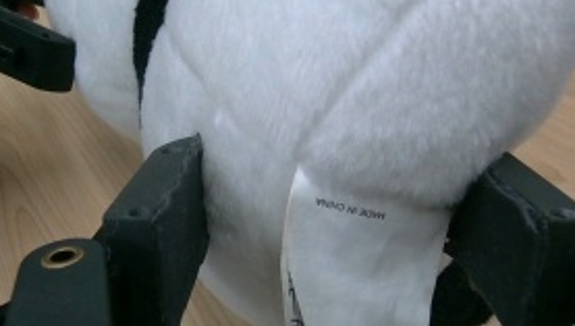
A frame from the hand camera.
Tell me if point (505, 279) is nearer to the camera than 0.15 metres. Yes or no?

yes

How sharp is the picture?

A little soft and grainy

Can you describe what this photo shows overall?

A fuzzy white plush item with a bit of black on it fills much of the view, and a white fabric tag hangs from its seam. Dark gripper parts sit on either side of it. Behind it is a light wood-look surface.

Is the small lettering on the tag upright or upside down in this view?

The lettering is upside down in this view.

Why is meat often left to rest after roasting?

Resting helps the meat hold on to more of its juices when it is cut.

